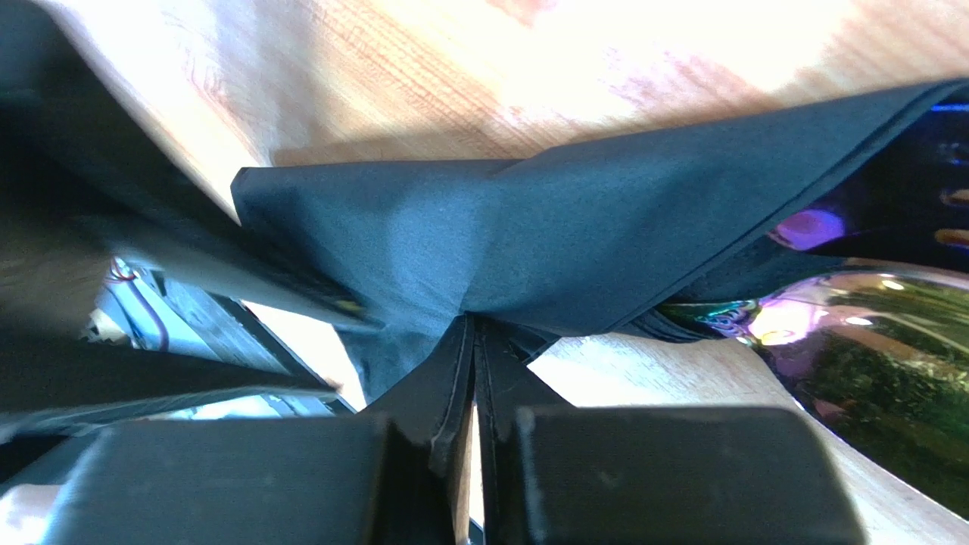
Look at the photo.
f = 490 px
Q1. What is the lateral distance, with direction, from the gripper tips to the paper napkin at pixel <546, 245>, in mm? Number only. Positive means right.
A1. 15

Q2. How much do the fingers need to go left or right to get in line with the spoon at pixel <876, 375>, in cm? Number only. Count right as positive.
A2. 6.7

